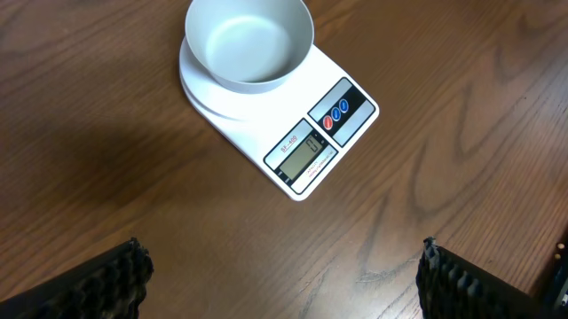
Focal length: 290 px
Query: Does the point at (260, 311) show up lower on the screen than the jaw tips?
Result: Yes.
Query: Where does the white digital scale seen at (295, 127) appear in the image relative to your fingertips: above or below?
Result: Above.
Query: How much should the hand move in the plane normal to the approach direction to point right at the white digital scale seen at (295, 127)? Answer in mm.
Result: Right 10 mm; down 36 mm.
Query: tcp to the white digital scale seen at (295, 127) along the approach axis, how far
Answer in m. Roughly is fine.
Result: Approximately 0.23 m.
